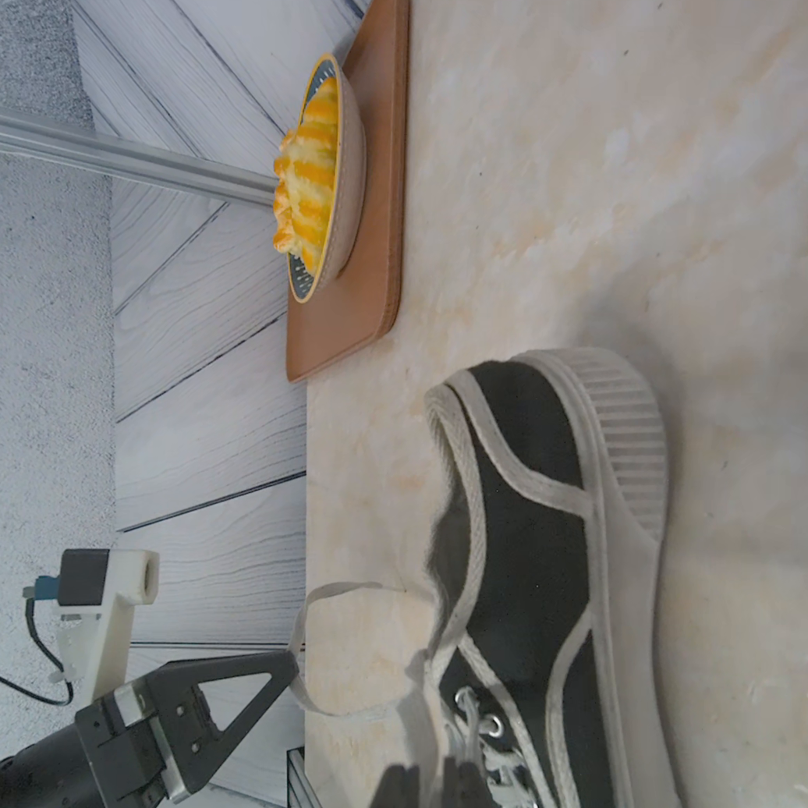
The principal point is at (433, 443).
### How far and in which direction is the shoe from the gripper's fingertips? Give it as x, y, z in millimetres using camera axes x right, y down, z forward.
37, -63, 75

